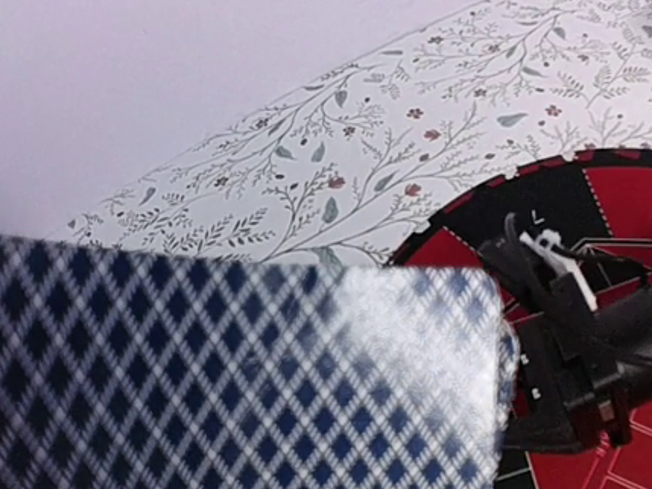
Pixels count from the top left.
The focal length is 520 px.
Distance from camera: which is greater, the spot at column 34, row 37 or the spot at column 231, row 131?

spot at column 231, row 131

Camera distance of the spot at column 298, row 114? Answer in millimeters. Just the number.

568

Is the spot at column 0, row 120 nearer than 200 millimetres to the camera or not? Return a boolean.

False

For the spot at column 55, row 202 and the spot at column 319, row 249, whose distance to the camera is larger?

spot at column 55, row 202

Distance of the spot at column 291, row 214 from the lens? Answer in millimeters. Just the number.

474

